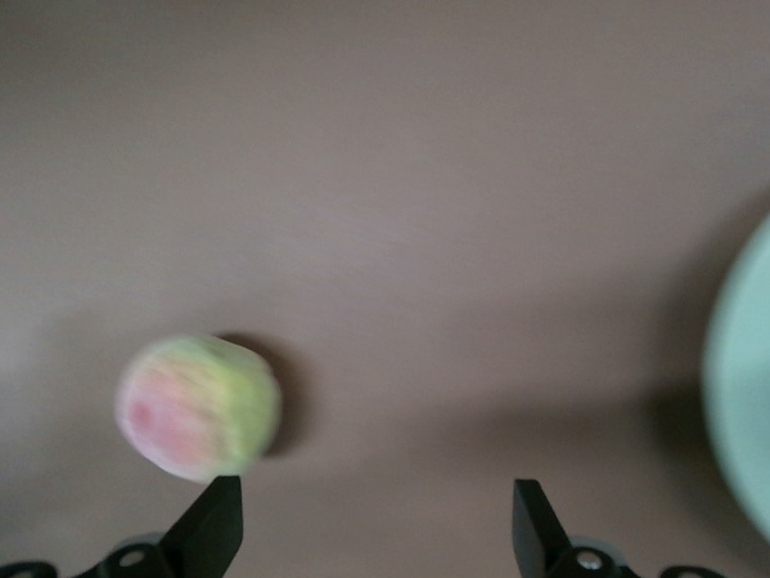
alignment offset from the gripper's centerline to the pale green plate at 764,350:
right 0.18 m, up 0.03 m
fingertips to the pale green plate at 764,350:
0.19 m
